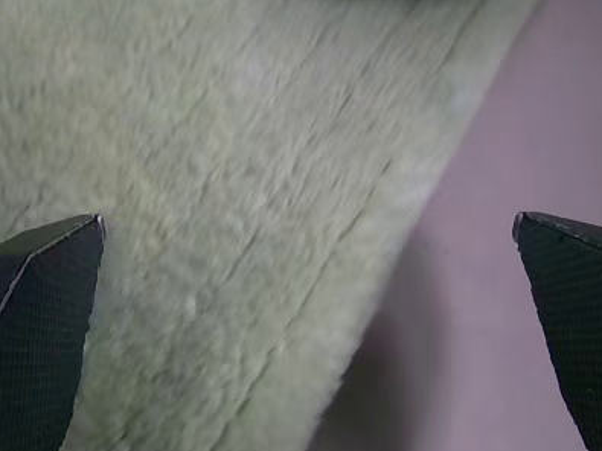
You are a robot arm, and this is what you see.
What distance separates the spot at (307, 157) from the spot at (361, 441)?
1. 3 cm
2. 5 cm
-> 2
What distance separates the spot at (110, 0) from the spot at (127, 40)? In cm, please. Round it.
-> 1 cm
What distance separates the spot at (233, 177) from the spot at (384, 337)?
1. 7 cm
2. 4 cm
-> 2
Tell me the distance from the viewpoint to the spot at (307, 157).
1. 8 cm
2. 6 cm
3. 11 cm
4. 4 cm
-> 3
